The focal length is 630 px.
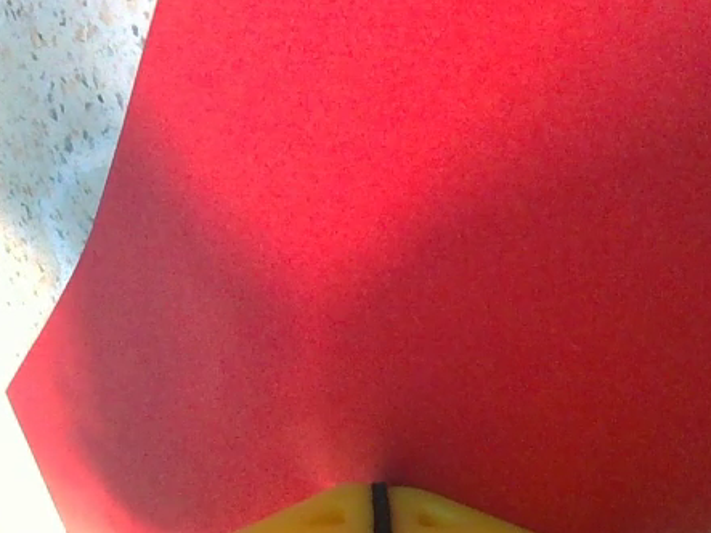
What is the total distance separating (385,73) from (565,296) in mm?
31

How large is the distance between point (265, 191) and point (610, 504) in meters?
0.059

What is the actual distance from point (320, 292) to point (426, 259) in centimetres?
2.1

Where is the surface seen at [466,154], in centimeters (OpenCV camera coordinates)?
(1.1, -1.2, 6.5)

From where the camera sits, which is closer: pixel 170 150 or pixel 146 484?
pixel 170 150

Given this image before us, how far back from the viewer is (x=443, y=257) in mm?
71

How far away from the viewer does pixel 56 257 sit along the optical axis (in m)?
0.154

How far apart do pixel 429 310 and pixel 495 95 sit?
0.087ft

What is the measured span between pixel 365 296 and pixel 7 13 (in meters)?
0.104

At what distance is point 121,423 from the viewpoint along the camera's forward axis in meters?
0.156

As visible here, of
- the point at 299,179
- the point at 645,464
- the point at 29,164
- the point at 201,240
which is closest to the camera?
the point at 645,464

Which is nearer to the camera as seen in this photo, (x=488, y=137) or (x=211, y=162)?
(x=488, y=137)

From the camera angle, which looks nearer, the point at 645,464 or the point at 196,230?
the point at 645,464

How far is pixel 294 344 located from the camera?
9.6 cm

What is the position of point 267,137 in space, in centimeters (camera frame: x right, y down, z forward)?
(-1.2, -1.7, 8.6)

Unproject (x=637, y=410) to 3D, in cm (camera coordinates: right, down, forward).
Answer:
(2.8, 1.4, 6.0)

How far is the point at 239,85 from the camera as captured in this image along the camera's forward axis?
8.7 centimetres

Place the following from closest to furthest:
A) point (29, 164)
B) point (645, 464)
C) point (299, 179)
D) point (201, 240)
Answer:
point (645, 464) → point (299, 179) → point (201, 240) → point (29, 164)

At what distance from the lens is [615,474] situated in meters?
0.063

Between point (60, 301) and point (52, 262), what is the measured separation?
10 millimetres

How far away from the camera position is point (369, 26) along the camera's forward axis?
69 mm

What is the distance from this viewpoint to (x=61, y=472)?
0.692 feet

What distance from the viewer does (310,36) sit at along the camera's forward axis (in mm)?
75
